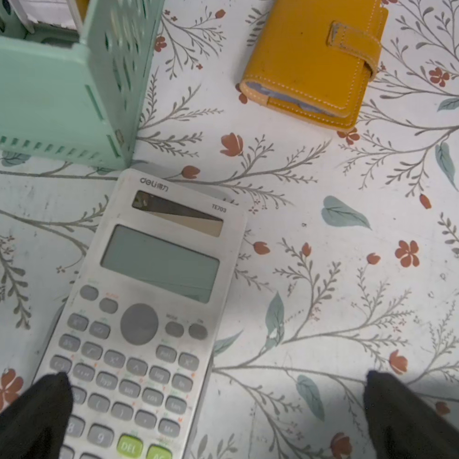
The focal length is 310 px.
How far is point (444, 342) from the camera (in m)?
0.179
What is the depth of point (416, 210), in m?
0.200
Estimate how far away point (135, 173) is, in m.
0.175
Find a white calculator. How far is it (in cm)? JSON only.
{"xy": [143, 320], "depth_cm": 15.5}
